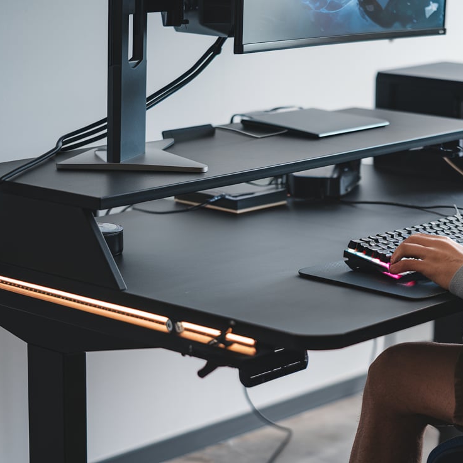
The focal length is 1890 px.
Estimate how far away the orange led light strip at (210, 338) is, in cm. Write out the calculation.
Endpoints: (174, 324), (255, 346)
True size ≈ 13.2 cm
Size in pixels = √((255 − 174)² + (346 − 324)²) = 84 px
Depth = focal length × true size / size in pixels = 1890 × 13.2 / 84 = 297.0 cm
